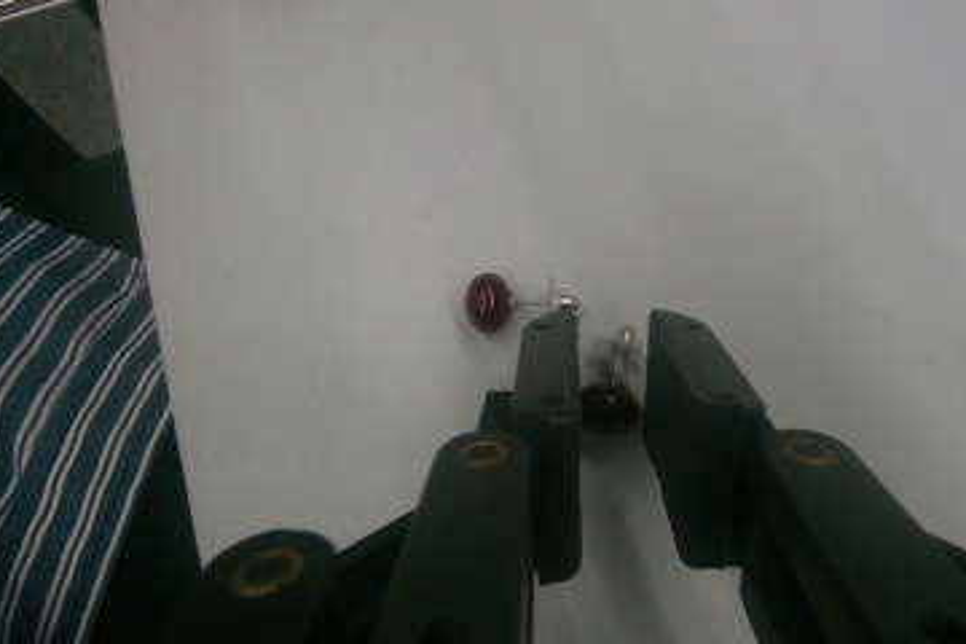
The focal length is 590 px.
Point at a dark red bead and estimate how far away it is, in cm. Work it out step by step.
Pixel: (489, 301)
Edges: (488, 275), (488, 331)
Apparent size = 331 − 275 = 56 px
Real size ≈ 1.1 cm
Distance = focal length × real size / apparent size = 590 × 1.1 / 56 = 11.6 cm
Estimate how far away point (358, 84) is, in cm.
13.1
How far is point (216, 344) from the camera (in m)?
0.116
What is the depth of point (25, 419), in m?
0.159
